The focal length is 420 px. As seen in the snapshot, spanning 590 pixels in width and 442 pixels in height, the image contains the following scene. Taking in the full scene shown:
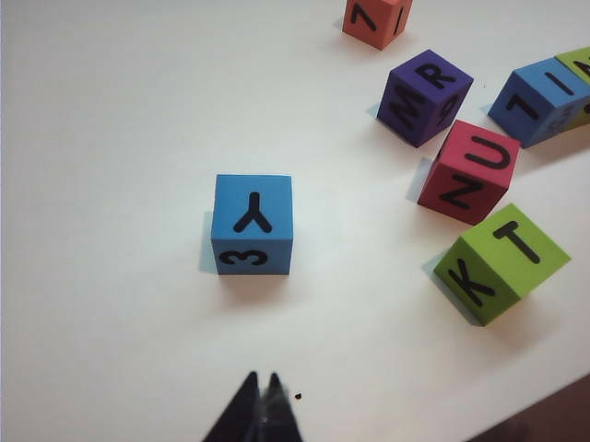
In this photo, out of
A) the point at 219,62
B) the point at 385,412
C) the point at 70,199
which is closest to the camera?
the point at 385,412

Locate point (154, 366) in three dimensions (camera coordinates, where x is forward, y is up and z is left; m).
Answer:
(0.257, -0.088, 0.091)

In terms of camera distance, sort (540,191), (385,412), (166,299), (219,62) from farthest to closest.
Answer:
1. (219,62)
2. (540,191)
3. (166,299)
4. (385,412)

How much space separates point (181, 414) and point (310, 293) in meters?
0.108

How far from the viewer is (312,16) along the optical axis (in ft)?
1.546

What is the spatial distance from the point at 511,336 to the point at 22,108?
429 millimetres

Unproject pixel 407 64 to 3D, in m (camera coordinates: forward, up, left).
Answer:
(0.357, 0.134, -0.089)

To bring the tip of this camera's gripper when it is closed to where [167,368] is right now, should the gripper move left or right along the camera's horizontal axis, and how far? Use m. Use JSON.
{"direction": "left", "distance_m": 0.073}

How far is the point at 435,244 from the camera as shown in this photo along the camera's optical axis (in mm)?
320

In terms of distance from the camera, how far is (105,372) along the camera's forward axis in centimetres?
25.2

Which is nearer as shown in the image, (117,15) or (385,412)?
(385,412)

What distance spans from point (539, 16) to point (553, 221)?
1.026 ft

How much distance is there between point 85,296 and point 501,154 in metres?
0.306

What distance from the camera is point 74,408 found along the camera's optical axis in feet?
0.790

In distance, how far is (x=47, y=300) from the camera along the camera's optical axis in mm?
273

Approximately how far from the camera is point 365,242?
1.037 feet

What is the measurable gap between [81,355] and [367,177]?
0.243 m

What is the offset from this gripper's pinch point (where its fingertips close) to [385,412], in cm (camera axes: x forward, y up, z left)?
(15.8, -7.7, -5.9)

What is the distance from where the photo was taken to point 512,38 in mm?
478

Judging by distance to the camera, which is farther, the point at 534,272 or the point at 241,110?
the point at 241,110

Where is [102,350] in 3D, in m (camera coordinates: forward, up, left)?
(0.259, -0.079, 0.123)

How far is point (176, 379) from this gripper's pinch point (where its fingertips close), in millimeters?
181

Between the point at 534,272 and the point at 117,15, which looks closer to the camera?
the point at 534,272

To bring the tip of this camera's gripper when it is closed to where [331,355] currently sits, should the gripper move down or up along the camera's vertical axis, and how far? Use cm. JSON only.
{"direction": "down", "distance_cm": 4.8}

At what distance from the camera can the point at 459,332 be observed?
28.3 cm

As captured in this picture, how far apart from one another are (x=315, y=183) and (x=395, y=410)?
0.579ft

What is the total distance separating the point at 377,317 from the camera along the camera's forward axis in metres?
0.285
